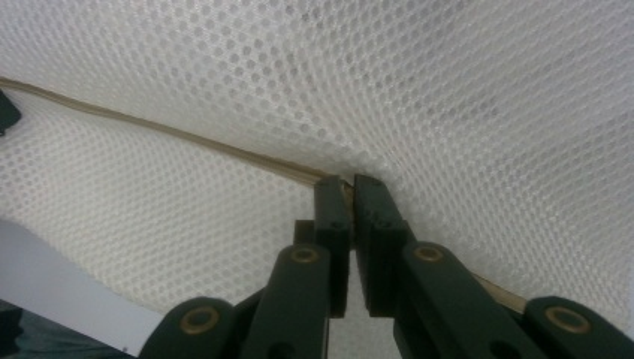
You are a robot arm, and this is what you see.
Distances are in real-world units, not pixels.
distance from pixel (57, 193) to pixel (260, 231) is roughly 10.7 centimeters
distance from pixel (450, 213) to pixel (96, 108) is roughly 13.9 centimeters
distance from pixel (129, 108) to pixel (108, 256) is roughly 5.7 centimeters
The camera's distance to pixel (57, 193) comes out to 14.7 centimeters.
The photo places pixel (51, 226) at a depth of 14.5 centimeters.
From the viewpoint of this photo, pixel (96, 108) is 12.7 centimeters away.
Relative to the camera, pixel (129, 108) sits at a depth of 11.6 centimeters.
